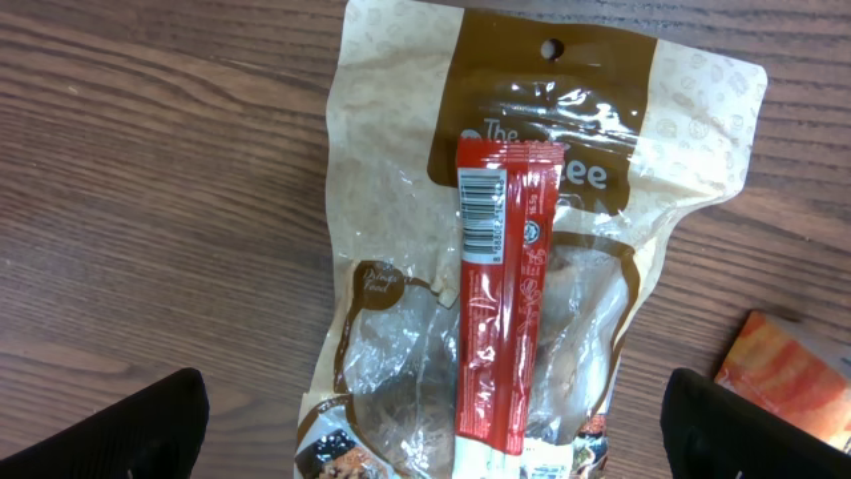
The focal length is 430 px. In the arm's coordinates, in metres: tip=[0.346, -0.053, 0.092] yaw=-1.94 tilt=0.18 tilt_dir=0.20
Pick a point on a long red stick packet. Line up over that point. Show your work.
Long red stick packet: pixel (499, 306)
Going straight down, the gripper lands at: (443, 274)
Offset right in the image: about 0.021 m
Offset up in the image: about -0.008 m
Image right, in the arm's axes = (cos(yaw), sin(yaw)) = (cos(-1.94), sin(-1.94)) = (-0.361, -0.933)
Image up, in the arm's axes = (-sin(yaw), cos(yaw)) = (0.933, -0.361)
Move = offset right * image right + offset up * image up = 0.021 * (-0.361, -0.933) + (-0.008) * (0.933, -0.361) = (-0.015, -0.017) m
New position = tip + move = (0.346, -0.053) + (-0.015, -0.017) = (0.331, -0.070) m
Distance to move = sqrt((-0.015)^2 + (-0.017)^2) = 0.023 m
Already lined up (within 0.02 m)? 0.023 >= 0.02, so no
